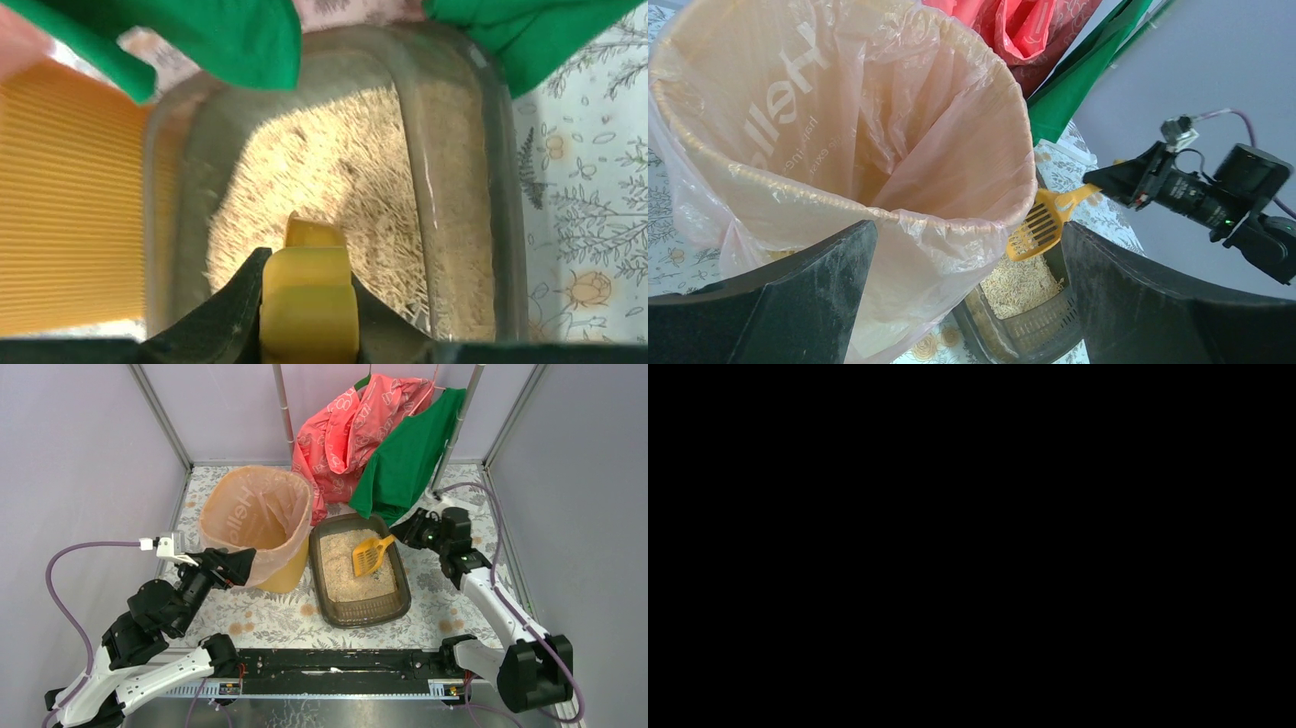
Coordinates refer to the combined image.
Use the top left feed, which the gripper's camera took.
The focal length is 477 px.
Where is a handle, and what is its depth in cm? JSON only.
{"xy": [309, 338], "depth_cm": 8.4}
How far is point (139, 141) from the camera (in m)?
0.383
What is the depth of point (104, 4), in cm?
16.6
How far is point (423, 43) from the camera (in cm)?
23.3
